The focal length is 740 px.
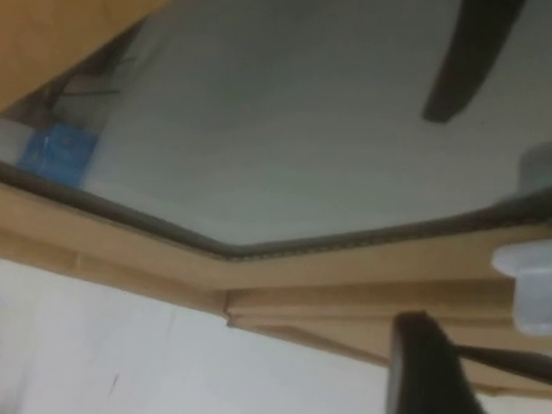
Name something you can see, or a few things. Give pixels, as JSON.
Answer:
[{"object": "window", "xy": [333, 100]}]

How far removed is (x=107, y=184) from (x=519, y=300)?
0.088 metres

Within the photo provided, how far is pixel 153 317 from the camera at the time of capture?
2.079 feet

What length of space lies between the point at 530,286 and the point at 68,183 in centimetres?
9.8

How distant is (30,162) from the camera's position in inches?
6.03

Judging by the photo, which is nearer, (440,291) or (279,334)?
(440,291)

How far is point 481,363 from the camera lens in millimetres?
251

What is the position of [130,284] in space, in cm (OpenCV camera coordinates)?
(-4.5, 2.4, 23.1)

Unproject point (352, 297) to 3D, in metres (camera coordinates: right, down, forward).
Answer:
(0.021, 0.025, 0.200)

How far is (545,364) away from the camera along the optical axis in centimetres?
25.6

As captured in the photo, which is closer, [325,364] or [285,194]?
[285,194]

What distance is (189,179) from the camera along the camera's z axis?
0.495 ft

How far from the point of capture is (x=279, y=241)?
182 mm

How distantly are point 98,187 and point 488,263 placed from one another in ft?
0.283

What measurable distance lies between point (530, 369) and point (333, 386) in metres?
0.181

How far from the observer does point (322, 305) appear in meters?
0.210

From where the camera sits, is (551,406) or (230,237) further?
(551,406)

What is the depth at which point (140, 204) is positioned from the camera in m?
0.174
